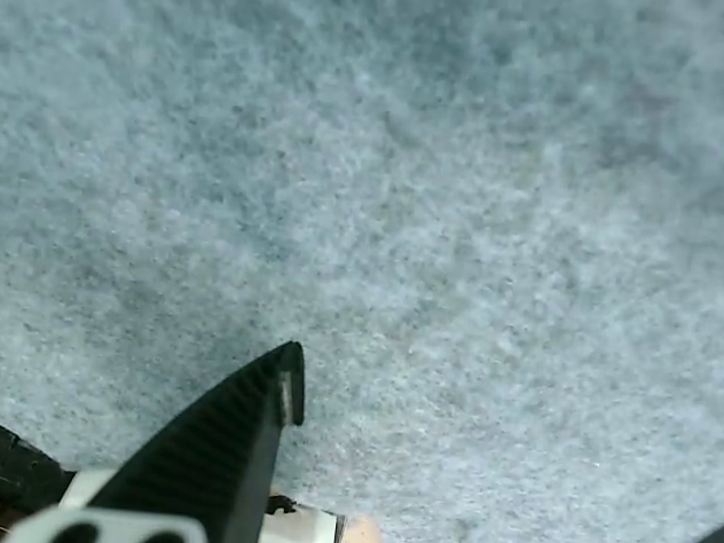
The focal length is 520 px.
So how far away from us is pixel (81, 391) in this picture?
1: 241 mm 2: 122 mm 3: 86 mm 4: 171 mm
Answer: 4
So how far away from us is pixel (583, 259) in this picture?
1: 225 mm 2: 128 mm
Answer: 2
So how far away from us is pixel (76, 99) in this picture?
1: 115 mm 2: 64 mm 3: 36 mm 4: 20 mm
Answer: 1
